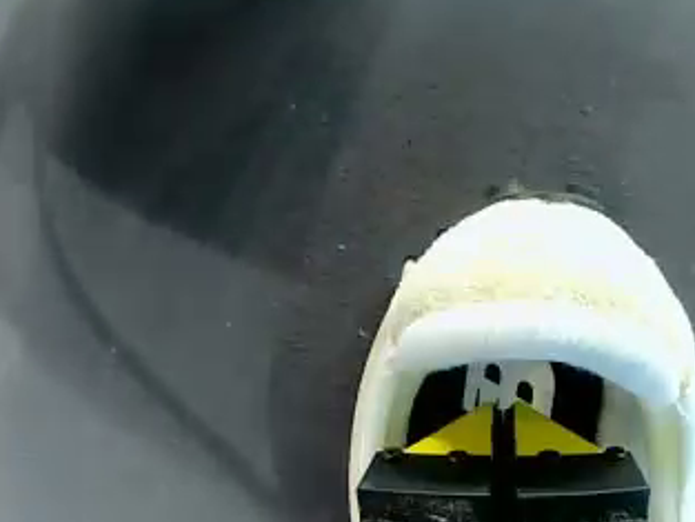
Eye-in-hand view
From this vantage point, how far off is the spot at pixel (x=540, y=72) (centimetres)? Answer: Approx. 16.7 cm
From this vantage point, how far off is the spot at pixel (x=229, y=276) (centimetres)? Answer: Approx. 20.8 cm
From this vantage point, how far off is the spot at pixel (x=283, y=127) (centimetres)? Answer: Approx. 20.4 cm
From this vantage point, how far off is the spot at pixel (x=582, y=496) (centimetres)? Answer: Approx. 6.5 cm
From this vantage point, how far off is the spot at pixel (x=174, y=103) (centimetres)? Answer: Approx. 22.9 cm
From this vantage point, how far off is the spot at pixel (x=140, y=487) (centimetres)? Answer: Approx. 22.7 cm
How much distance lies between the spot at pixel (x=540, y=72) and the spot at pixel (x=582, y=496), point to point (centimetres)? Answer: Approx. 16.2 cm
